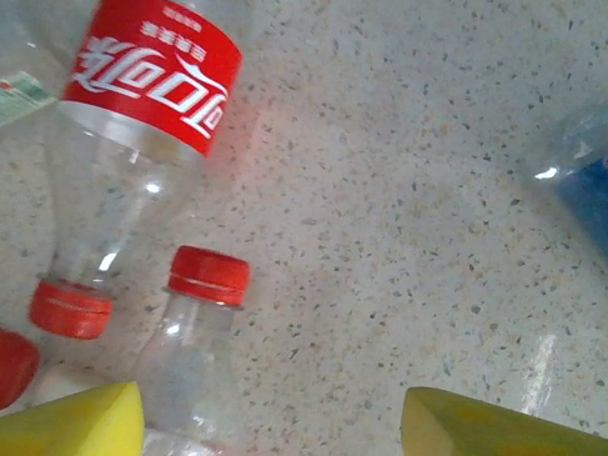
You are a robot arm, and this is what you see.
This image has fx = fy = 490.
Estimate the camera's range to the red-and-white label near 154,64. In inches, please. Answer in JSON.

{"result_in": 6.8}

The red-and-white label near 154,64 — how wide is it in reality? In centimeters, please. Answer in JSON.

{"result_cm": 5.7}

